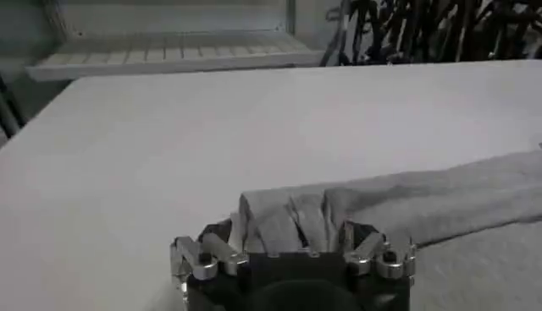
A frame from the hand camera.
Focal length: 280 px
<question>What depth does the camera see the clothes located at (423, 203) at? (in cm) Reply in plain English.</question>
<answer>Roughly 26.1 cm from the viewpoint.</answer>
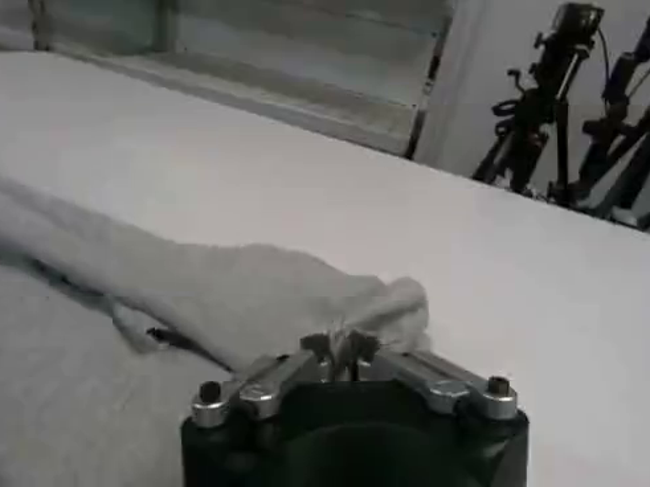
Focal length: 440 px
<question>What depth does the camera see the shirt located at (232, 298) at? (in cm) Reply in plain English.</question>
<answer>Roughly 28.8 cm from the viewpoint.</answer>
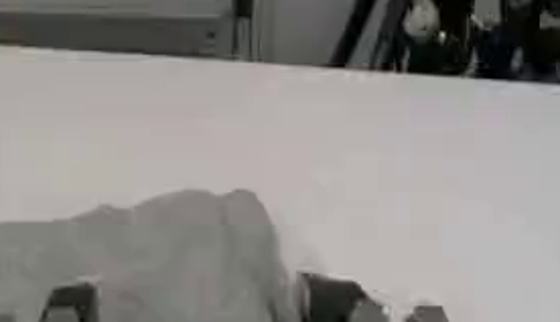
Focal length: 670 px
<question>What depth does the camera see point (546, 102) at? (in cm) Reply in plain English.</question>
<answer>Roughly 37.9 cm from the viewpoint.</answer>
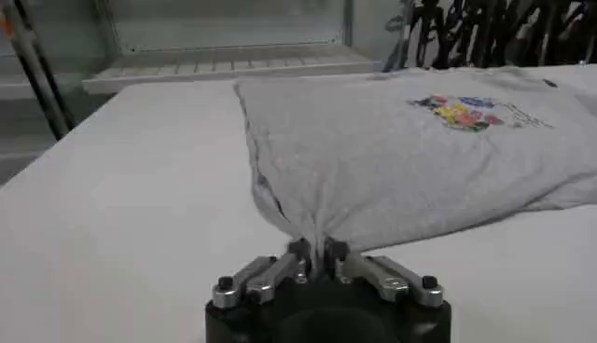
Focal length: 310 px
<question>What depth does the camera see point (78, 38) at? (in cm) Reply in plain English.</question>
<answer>Roughly 90.1 cm from the viewpoint.</answer>
